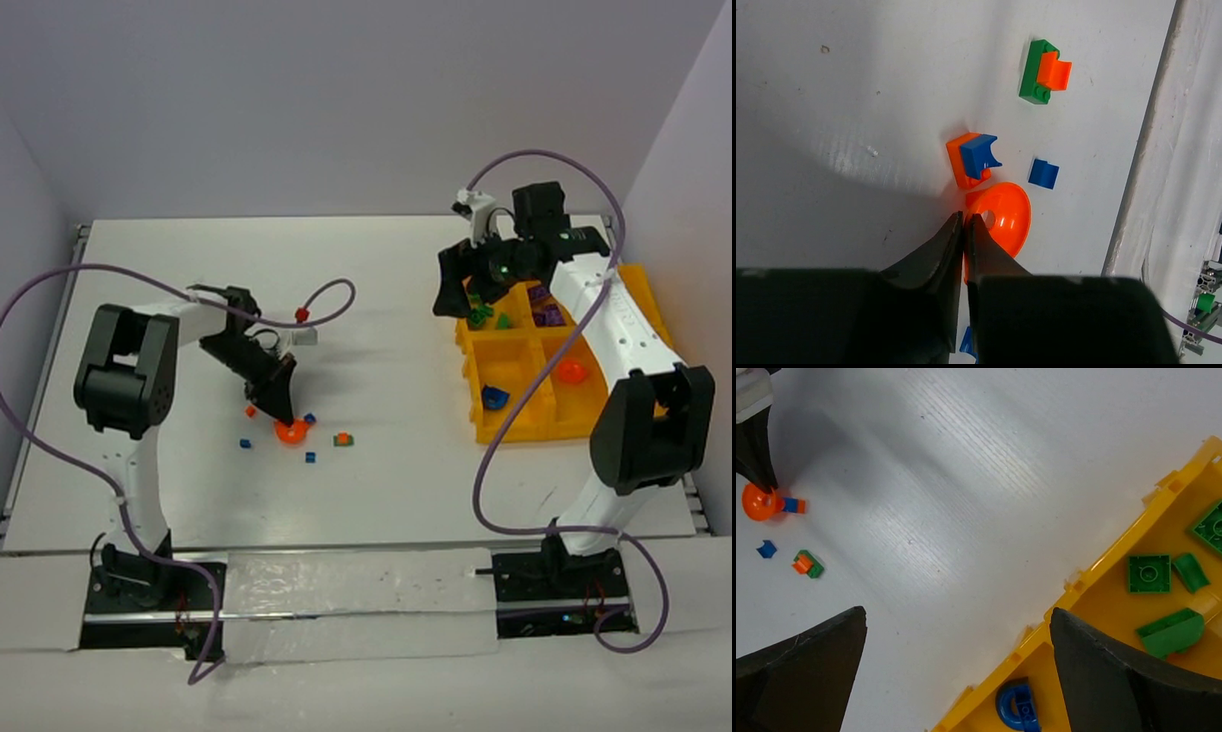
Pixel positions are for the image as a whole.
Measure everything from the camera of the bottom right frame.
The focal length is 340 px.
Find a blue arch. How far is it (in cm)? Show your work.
Pixel: (1018, 706)
Opposite edges: (997, 713), (1034, 705)
Span in the image = sqrt((1034 - 997)**2 + (713 - 705)**2) = 38 px
Physical span ~ 3.6 cm
Depth = focal length * physical span / span in the image = 340 * 3.6 / 38 = 32.2 cm
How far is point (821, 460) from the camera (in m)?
0.37
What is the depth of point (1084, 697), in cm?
10.4
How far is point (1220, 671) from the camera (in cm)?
23.2
